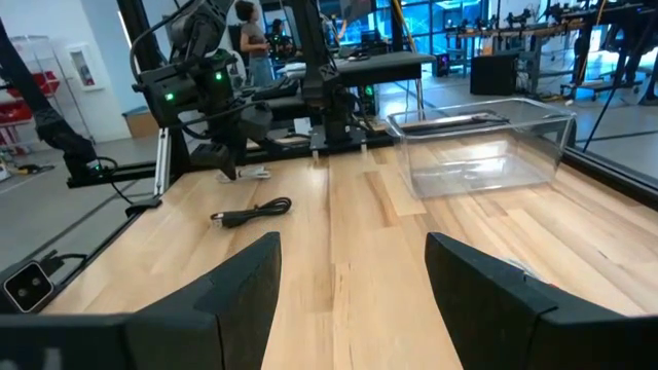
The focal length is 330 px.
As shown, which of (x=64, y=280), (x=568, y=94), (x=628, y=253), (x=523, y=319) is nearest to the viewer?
(x=523, y=319)

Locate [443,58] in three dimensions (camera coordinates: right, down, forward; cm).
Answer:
(174.9, -194.1, 494.4)

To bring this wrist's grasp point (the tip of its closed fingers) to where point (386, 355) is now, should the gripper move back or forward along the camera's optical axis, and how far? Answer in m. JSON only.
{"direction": "forward", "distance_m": 0.158}

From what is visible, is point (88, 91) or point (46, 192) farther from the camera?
point (88, 91)

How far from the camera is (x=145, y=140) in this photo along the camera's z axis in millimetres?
4513

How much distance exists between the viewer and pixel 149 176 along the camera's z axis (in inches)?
30.41

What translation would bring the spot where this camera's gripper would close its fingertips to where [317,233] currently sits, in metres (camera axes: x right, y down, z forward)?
(-0.023, 0.043, 0.340)

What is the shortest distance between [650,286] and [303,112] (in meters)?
0.896

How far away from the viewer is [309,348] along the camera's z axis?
0.927ft

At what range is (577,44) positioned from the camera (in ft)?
13.028

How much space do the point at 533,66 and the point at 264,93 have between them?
4.466 meters

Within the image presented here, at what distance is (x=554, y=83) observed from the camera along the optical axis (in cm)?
434.2

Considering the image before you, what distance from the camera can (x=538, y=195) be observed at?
461 mm

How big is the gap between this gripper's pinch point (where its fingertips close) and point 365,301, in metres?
0.235

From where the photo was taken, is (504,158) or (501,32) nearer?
(504,158)

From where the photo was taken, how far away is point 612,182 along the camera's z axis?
1.481ft

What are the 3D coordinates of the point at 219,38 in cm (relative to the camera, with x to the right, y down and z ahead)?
(-16.4, -22.9, 50.7)

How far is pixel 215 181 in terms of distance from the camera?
0.686 meters

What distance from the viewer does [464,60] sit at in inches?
193.21

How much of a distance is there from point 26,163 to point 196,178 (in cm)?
480.3

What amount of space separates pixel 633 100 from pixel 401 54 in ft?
13.073

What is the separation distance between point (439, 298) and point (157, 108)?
1.643ft

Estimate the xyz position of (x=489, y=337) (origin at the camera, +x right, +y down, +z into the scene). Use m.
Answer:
(0.036, 0.033, 0.073)

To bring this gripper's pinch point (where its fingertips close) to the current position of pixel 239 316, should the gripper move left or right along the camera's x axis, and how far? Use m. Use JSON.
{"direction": "left", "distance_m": 0.028}

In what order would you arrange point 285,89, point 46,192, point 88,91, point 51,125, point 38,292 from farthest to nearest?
point 88,91 → point 46,192 → point 285,89 → point 51,125 → point 38,292

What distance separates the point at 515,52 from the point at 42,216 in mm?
5439

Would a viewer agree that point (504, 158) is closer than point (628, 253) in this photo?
No
